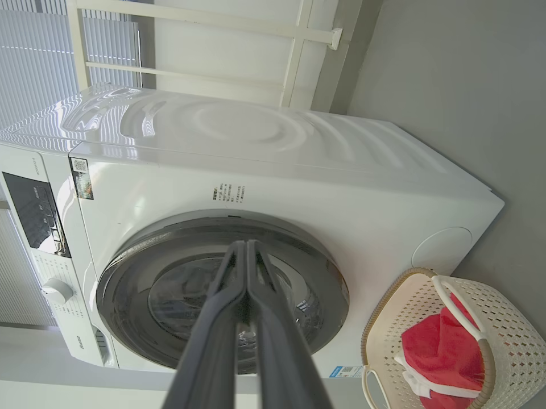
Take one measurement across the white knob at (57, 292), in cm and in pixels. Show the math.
True span ≈ 4.9 cm
Edges: (46, 281), (66, 301)
Apparent span = √((66 - 46)² + (301 - 281)²) = 28 px
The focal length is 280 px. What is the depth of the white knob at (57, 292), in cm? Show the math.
Depth = focal length × true span / apparent span = 280 × 4.9 / 28 = 49.0 cm
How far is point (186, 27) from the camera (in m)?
1.01
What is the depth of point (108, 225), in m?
0.44
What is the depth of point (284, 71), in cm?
110.0
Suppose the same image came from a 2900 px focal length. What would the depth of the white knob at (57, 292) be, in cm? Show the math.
Depth = focal length × true span / apparent span = 2900 × 4.9 / 28 = 507.5 cm
